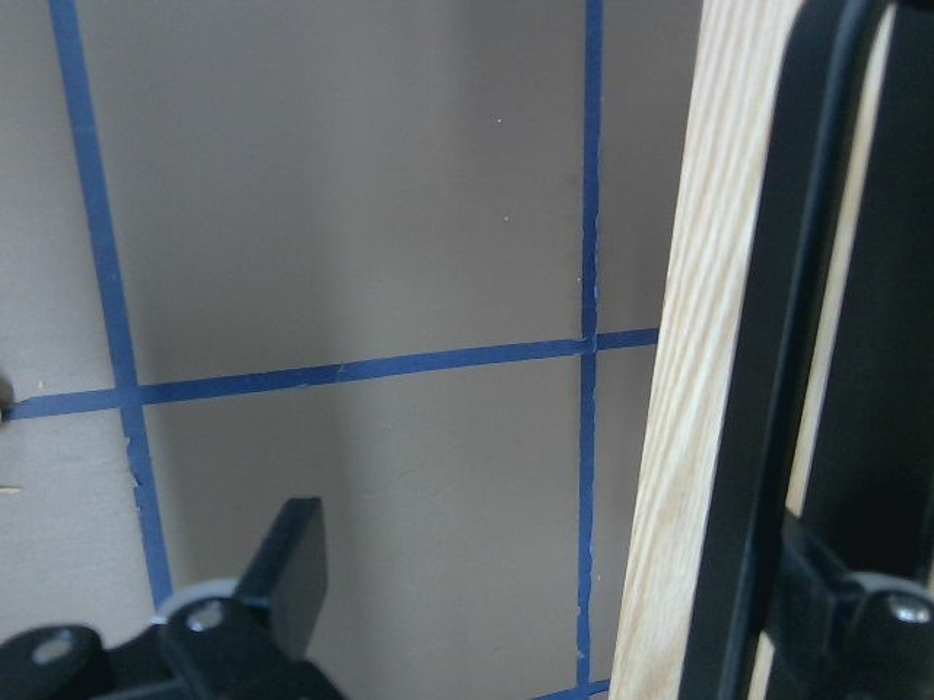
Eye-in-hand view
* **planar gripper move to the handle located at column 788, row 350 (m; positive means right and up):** (0.043, 0.046)
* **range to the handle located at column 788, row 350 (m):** 0.117
